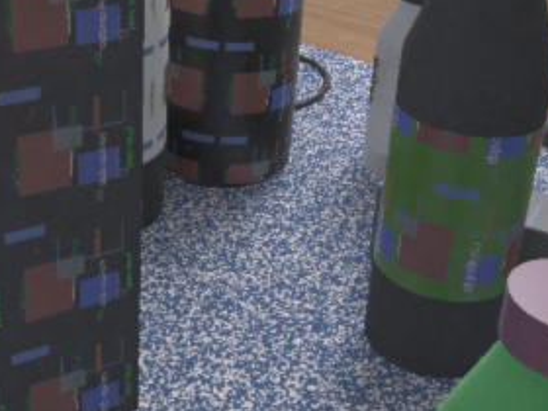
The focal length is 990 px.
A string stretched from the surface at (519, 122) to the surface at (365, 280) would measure 14 cm.
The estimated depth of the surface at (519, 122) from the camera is 38 cm.
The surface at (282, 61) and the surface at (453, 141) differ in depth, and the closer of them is the surface at (453, 141).
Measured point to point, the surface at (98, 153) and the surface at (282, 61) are 22 cm apart.
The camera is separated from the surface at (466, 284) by 41 cm.
